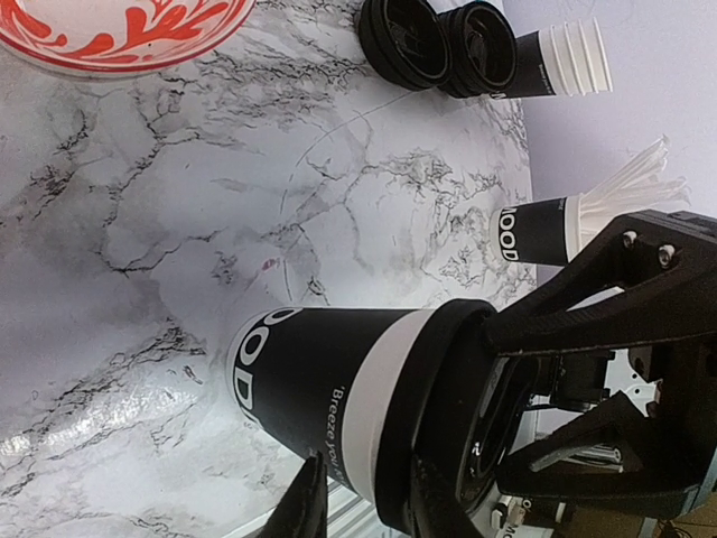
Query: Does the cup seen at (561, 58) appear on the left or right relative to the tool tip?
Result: right
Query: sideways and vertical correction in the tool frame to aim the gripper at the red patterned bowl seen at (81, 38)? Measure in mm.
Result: 113 millimetres to the left / 131 millimetres up
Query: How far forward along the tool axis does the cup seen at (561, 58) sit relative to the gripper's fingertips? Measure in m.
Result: 0.323 metres
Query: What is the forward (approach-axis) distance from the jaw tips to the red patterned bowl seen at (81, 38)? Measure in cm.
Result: 6.6 centimetres
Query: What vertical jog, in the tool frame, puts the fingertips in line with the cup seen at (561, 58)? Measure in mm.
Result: 164 millimetres up
